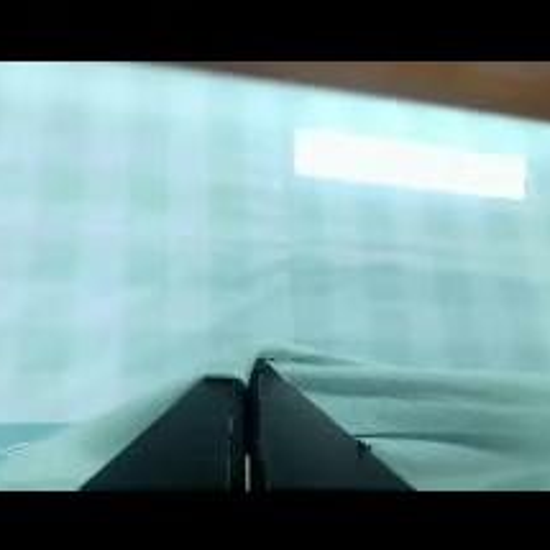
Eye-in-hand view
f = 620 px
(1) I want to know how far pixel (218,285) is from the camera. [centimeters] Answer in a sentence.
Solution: The camera is separated from pixel (218,285) by 54.1 centimeters.
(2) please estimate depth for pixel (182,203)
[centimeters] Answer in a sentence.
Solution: The depth of pixel (182,203) is 56.2 centimeters.
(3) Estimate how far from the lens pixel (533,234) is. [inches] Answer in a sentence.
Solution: The distance between the lens and pixel (533,234) is 26.5 inches.
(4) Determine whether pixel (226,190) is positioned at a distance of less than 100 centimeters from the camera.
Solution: Yes.
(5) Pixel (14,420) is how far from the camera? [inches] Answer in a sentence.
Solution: Pixel (14,420) is at a depth of 17.8 inches.
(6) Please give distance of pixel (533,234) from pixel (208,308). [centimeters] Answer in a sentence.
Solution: Taking depth into account, pixel (533,234) and pixel (208,308) are 37.3 centimeters apart.
